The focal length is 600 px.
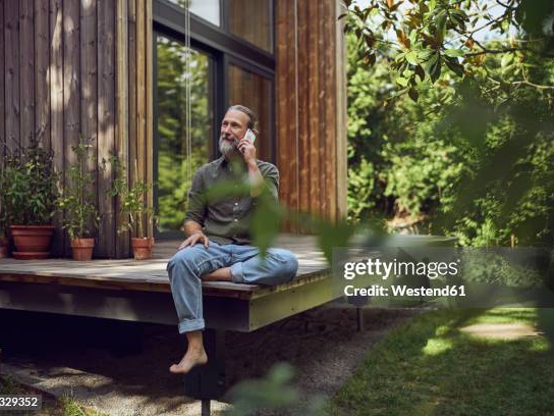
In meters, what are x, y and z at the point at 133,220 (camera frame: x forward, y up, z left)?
(3.98, -0.09, 0.96)

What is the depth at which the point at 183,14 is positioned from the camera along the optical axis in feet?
19.0

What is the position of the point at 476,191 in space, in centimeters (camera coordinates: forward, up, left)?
(47, 1, -16)

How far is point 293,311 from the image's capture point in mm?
3119

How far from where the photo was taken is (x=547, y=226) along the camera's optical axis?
502mm

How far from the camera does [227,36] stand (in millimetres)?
6601

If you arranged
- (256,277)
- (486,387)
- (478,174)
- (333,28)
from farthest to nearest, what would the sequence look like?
(333,28) → (486,387) → (256,277) → (478,174)

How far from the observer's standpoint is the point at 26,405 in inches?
115

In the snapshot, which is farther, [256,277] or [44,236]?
[44,236]

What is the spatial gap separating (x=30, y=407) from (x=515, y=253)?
9.64 ft

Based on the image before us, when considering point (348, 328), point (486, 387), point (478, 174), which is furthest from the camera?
point (348, 328)

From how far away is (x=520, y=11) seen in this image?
1.42 ft

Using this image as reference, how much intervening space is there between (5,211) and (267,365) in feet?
7.05

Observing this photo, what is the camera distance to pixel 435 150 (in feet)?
1.93

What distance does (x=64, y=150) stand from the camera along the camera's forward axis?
420 centimetres

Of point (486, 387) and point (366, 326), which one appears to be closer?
point (486, 387)

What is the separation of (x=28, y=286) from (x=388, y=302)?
2.87 meters

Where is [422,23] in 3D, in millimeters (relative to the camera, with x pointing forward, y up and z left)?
(1167, 359, -284)

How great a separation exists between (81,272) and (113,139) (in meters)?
1.20

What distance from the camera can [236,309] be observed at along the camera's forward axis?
262cm

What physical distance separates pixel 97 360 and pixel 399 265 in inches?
140

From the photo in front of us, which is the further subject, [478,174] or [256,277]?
[256,277]

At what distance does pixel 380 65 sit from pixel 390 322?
4614 mm
